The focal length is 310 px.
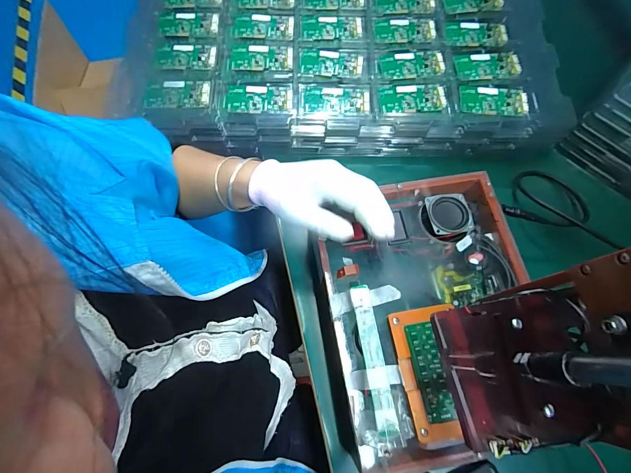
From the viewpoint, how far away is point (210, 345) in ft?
0.855

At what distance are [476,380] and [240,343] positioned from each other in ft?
0.777

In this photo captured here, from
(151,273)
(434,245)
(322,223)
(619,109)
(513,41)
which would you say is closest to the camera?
(151,273)

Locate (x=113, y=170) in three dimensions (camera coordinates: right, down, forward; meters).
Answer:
(-0.171, -0.056, 0.263)

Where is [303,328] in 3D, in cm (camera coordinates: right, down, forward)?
(-1.8, 13.0, 43.1)

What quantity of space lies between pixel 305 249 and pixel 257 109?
21.6 centimetres

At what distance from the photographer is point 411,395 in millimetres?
308

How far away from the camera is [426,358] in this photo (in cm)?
32.0

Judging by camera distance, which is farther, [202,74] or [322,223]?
[202,74]

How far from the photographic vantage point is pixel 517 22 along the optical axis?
1.696ft

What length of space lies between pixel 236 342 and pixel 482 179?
0.363 metres

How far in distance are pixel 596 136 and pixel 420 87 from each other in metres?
0.280

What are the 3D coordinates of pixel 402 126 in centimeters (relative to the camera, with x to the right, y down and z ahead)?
(12.6, -15.9, 46.1)

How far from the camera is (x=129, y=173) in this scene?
0.278 meters

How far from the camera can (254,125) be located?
45.7 cm

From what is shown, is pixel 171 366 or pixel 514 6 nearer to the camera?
pixel 171 366

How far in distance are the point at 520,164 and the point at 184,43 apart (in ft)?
2.003

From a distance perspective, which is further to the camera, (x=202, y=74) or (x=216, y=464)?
(x=202, y=74)

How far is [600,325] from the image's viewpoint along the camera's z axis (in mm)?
199

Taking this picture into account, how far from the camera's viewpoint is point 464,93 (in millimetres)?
480

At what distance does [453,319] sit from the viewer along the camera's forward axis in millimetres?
330

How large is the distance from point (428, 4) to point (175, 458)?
686mm

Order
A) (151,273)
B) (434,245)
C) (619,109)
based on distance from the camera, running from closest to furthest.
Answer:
(151,273) < (434,245) < (619,109)
